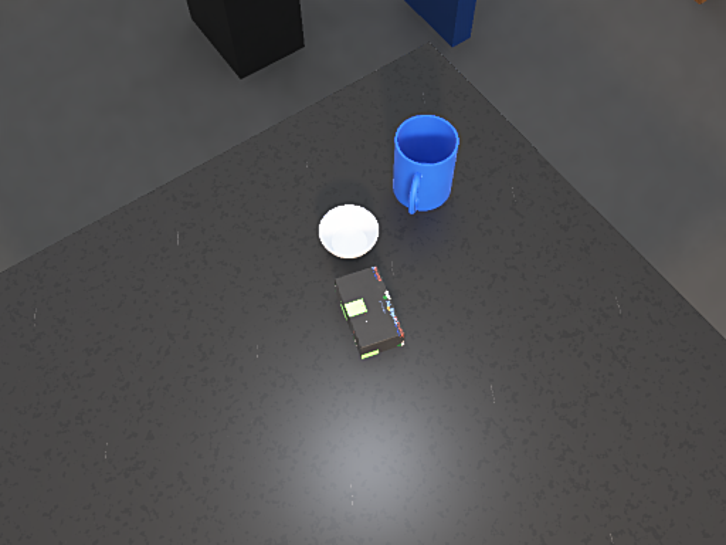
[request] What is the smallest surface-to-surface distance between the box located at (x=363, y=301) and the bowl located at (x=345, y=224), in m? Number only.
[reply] 0.024
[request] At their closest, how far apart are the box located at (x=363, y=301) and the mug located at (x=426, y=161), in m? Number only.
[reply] 0.094
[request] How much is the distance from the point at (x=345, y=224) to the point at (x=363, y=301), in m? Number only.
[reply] 0.145
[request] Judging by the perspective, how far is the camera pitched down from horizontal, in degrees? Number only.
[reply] 62
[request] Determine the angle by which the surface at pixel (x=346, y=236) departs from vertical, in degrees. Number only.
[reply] 89
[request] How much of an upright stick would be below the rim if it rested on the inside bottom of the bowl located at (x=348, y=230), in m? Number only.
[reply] 0.033
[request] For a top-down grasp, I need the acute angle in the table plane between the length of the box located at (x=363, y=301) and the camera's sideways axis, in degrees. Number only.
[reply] 70
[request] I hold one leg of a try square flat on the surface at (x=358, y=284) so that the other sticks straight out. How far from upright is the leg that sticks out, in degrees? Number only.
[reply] 0
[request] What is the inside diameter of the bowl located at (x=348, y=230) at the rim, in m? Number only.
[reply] 0.082
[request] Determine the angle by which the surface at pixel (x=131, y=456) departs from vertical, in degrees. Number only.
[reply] 90
